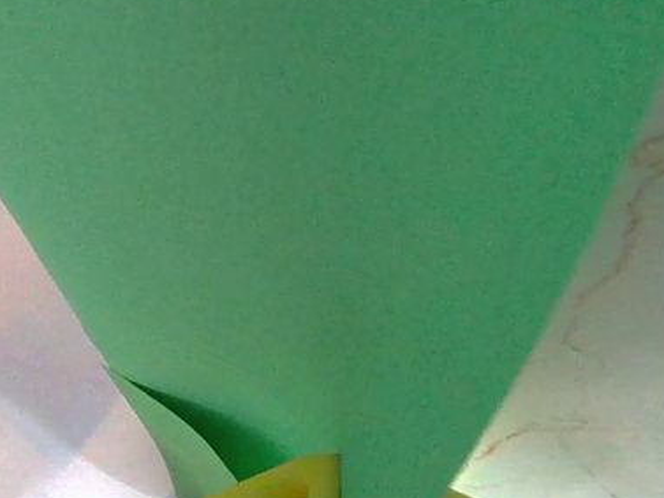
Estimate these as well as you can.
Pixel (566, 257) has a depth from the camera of 2.6 in.
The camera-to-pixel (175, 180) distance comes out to 3.5 in.
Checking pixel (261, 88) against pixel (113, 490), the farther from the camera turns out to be pixel (113, 490).
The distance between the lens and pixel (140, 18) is 2.9 in.
